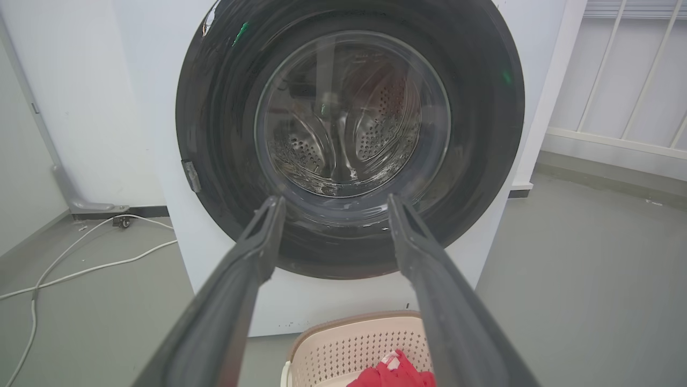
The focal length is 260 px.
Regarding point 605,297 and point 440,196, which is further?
point 605,297

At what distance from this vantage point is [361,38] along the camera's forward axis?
0.358 m

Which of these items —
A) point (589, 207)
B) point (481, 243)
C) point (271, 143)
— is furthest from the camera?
point (589, 207)

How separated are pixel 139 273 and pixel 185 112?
718 mm

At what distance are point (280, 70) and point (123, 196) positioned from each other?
1016 millimetres

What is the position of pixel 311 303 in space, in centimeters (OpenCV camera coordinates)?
(-6.3, 24.7, 55.9)

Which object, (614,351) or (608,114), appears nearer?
(614,351)

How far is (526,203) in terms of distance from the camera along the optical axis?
1.195 m

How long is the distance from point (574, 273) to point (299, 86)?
0.997 m

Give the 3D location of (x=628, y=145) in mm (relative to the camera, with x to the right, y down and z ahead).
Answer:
(1561, -226, 1351)

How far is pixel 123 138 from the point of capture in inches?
35.80

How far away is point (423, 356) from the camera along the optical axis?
0.525 metres

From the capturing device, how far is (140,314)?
2.201 ft

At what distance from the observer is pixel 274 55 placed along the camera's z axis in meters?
0.345

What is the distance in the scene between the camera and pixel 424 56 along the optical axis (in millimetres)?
358

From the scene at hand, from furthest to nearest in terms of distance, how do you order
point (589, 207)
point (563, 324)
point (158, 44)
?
1. point (589, 207)
2. point (563, 324)
3. point (158, 44)

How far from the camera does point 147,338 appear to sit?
61.1cm

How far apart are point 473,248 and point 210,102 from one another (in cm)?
54.1

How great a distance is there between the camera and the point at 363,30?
33.8 cm

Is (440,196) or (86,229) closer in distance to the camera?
(440,196)

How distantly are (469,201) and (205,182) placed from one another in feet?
1.362

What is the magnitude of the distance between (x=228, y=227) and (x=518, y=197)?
1304mm

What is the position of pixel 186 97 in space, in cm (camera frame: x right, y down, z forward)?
(-19.7, -11.4, 33.2)
